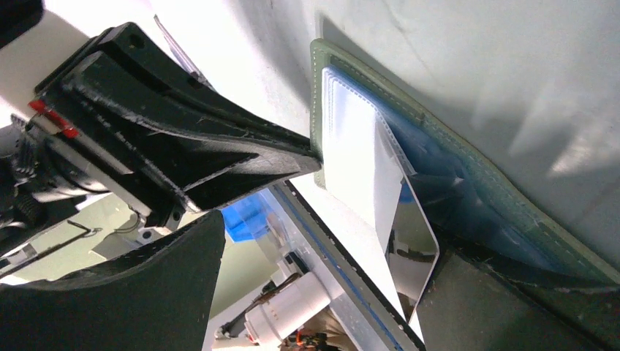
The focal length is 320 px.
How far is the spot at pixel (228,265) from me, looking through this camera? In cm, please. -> Looking through the camera, the spot at pixel (228,265) is about 189.7 cm away.
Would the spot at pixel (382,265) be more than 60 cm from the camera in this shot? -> No.
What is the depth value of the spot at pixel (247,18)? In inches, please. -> The distance between the lens and the spot at pixel (247,18) is 7.6 in.
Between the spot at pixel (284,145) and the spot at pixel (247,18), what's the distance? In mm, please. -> The direct distance between the spot at pixel (284,145) and the spot at pixel (247,18) works out to 87 mm.
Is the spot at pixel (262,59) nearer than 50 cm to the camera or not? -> Yes.
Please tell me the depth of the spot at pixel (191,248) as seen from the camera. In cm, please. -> The spot at pixel (191,248) has a depth from the camera of 10.6 cm.
